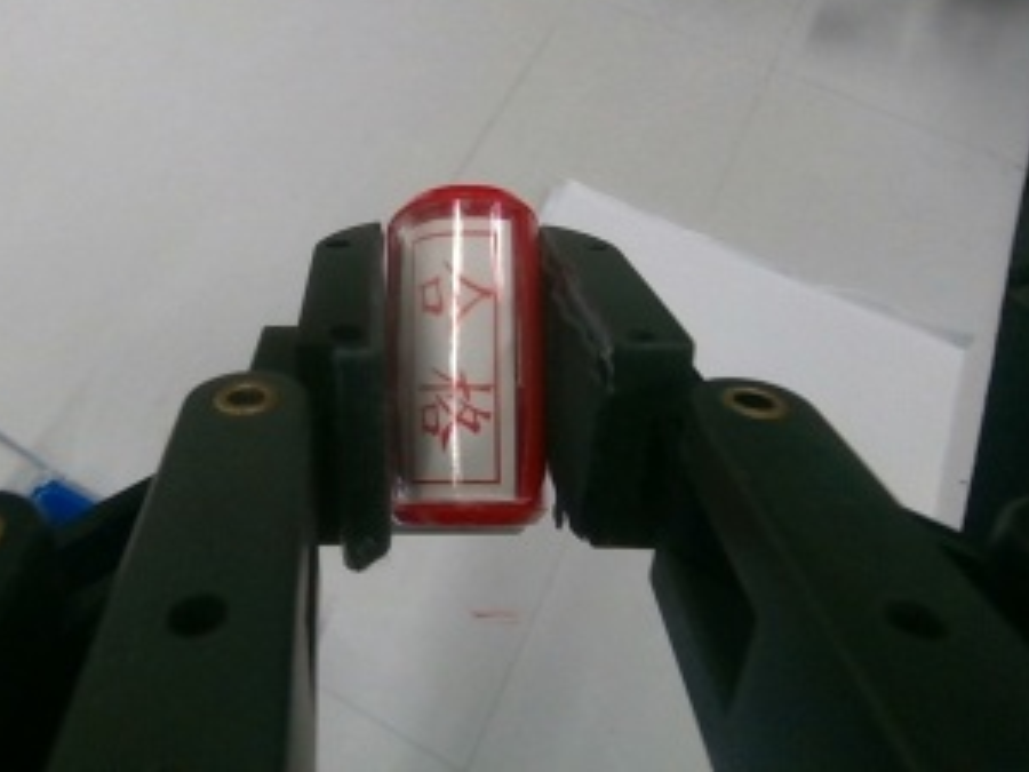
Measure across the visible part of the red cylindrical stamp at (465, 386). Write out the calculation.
Actual size ≈ 4.7 cm
Edge pixels: (460, 186), (469, 522)
Apparent size = √((469 − 460)² + (522 − 186)²) = 336 px
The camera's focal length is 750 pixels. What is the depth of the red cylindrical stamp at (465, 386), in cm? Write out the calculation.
Depth = focal length × actual size ÷ apparent size = 750 × 4.7 ÷ 336 = 10.5 cm
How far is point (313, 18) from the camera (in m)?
0.320
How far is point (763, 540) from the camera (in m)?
0.062
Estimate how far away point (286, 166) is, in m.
0.284
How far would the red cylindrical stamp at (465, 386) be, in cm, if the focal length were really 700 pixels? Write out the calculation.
Depth = focal length × actual size ÷ apparent size = 700 × 4.7 ÷ 336 = 9.8 cm
